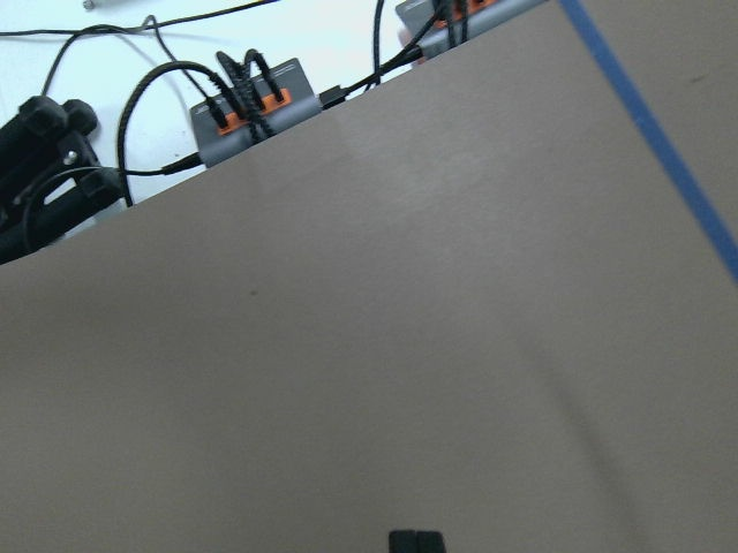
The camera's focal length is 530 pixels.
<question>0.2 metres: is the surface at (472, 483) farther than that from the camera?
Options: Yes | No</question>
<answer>Yes</answer>
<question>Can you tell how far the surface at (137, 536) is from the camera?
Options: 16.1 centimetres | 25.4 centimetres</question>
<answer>25.4 centimetres</answer>
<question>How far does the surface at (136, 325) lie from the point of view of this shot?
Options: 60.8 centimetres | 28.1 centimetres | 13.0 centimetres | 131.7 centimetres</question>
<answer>28.1 centimetres</answer>
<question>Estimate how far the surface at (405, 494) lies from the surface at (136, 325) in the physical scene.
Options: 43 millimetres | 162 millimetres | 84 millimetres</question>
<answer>162 millimetres</answer>
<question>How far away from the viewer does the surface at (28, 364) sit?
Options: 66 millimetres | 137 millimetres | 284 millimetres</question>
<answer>284 millimetres</answer>
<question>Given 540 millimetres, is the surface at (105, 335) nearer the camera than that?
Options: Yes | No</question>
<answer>Yes</answer>
